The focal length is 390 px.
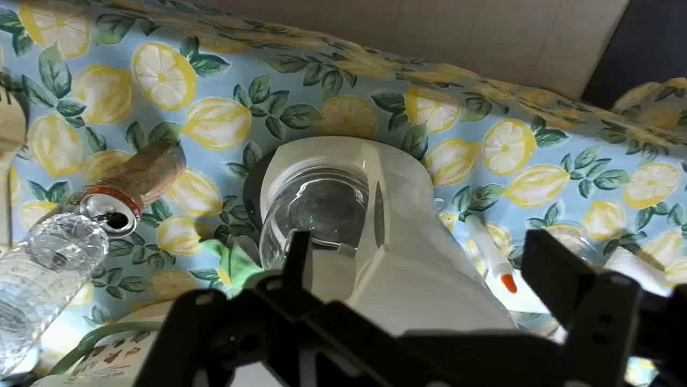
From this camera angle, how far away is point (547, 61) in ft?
4.075

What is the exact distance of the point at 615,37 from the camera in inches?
47.47

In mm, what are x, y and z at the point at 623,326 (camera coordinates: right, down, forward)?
(62, 29, 89)

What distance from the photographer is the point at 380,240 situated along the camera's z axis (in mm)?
291

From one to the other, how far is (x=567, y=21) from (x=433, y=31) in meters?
0.399

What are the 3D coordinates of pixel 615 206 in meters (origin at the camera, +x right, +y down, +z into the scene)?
(0.403, 0.015, 0.590)

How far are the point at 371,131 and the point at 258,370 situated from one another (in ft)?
1.104

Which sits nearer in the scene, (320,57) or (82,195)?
(82,195)

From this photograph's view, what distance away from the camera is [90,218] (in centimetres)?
40.6

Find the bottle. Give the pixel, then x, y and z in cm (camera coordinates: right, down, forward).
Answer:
(45, 285), at (-24.6, 7.2, 32.2)

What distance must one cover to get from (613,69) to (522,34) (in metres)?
0.297

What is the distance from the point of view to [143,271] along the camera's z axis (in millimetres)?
624

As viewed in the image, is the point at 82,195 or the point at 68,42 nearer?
the point at 82,195

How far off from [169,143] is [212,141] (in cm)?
5.5

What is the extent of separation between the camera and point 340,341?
0.085 meters

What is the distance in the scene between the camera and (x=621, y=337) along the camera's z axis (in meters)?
0.085

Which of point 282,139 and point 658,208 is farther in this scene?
point 658,208

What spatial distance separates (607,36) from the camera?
1.202m
